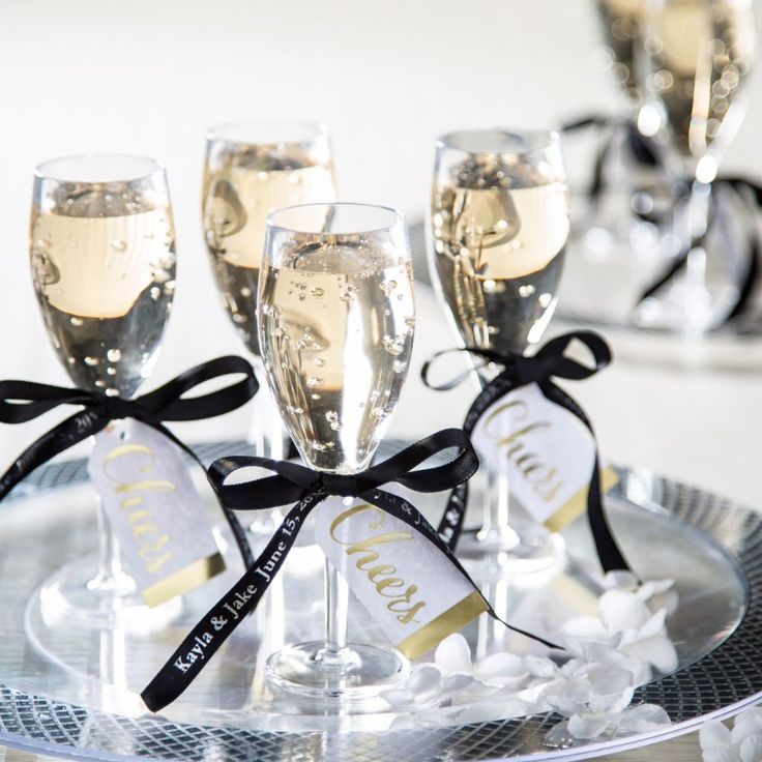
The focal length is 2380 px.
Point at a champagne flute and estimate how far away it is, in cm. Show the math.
Location: (336, 386)
Endpoints: (336, 204), (336, 697)
Span in pixels = 697 - 204 = 493 px
Real span ≈ 13.7 cm
Depth = focal length · real span / span in pixels = 2380 · 13.7 / 493 = 66.1 cm
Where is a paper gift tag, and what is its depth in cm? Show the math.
Location: (152, 511)
Endpoints: (117, 422), (187, 590)
Span in pixels = √((187 - 117)² + (590 - 422)²) = 182 px
Real span ≈ 5.7 cm
Depth = focal length · real span / span in pixels = 2380 · 5.7 / 182 = 74.5 cm
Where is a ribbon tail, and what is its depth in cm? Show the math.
Location: (228, 612)
Endpoints: (151, 709), (323, 492)
Span in pixels = √((323 - 151)² + (709 - 492)²) = 277 px
Real span ≈ 7.9 cm
Depth = focal length · real span / span in pixels = 2380 · 7.9 / 277 = 67.9 cm
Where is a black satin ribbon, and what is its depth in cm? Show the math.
Location: (293, 522)
Endpoints: (141, 696), (461, 432)
Span in pixels = √((461 - 141)² + (696 - 432)²) = 415 px
Real span ≈ 11.9 cm
Depth = focal length · real span / span in pixels = 2380 · 11.9 / 415 = 68.2 cm
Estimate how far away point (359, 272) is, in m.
0.653
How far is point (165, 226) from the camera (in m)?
0.732
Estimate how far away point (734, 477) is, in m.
0.903
